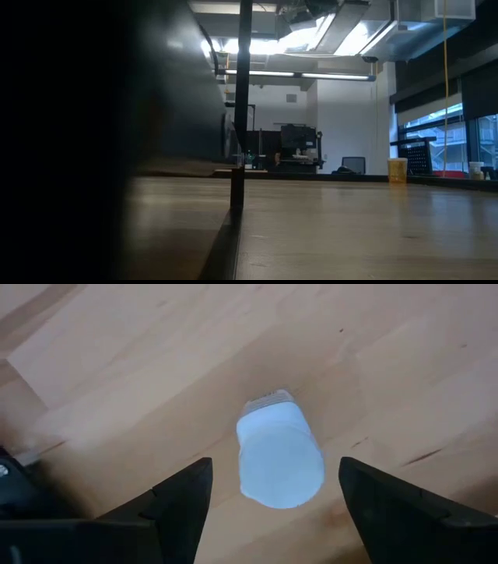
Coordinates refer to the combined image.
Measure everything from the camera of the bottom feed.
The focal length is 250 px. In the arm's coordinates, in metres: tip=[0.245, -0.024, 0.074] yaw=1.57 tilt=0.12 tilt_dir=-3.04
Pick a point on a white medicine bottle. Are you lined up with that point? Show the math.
White medicine bottle: at (279, 462)
Spot straight below the gripper: (274, 467)
Error right in the picture ≈ 0.002 m
Error up in the picture ≈ 0.002 m
Picture right, in the arm's axes = (cos(yaw), sin(yaw)) = (cos(1.57), sin(1.57)) = (0.001, 1.000)
Picture up, in the arm's axes = (-sin(yaw), cos(yaw)) = (-1.000, 0.001)
Move = error right × picture right + error up × picture up = 0.002 × (0.001, 1.000) + 0.002 × (-1.000, 0.001) = (-0.002, 0.002) m
Goal = tip + move = (0.245, -0.024) + (-0.002, 0.002) = (0.243, -0.022) m
Distance to move = √((-0.002)² + 0.002²) = 0.003 m
Lined up (within 0.02 m)? 0.003 < 0.02, so yes
